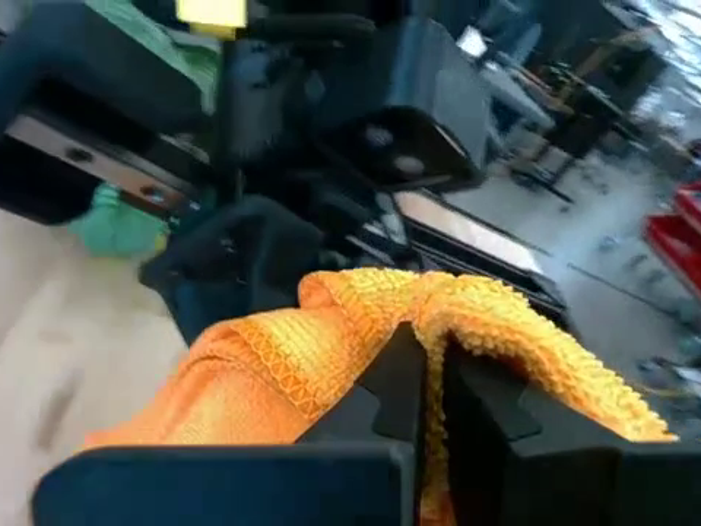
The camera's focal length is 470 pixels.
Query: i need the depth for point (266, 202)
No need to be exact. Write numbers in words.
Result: Six inches.
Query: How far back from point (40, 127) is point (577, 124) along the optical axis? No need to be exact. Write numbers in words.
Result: One hundred thirteen inches.
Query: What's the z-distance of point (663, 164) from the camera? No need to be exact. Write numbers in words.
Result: One hundred twenty inches.
